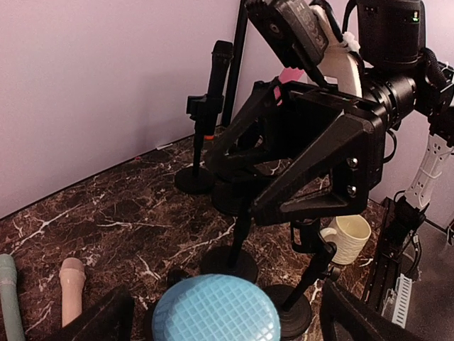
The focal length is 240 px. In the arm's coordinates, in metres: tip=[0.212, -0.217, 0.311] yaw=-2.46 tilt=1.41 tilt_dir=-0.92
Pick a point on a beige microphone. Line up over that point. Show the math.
Beige microphone: pixel (72, 273)
Spot straight below the gripper: below the picture
Gap right in the picture: about -0.217 m
Gap up in the picture: about 0.135 m
Picture right, in the arm's axes = (cos(yaw), sin(yaw)) = (cos(-2.46), sin(-2.46)) = (-0.777, -0.630)
Picture up, in the arm's axes = (-sin(yaw), cos(yaw)) = (0.630, -0.777)
Move = gap right * picture right + gap up * picture up = -0.217 * (-0.777, -0.630) + 0.135 * (0.630, -0.777) = (0.254, 0.032) m
Goal = tip + move = (0.212, -0.217) + (0.254, 0.032) = (0.466, -0.185) m
Length of the move = sqrt(0.254^2 + 0.032^2) = 0.256 m
Already lined up (within 0.02 m)? 0.256 >= 0.02, so no
